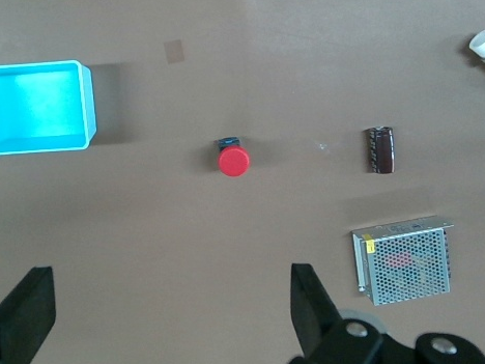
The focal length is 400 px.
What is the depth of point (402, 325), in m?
0.604
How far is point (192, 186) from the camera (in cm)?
57.2
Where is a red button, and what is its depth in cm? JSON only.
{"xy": [234, 159], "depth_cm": 49.2}
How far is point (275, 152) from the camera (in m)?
0.568
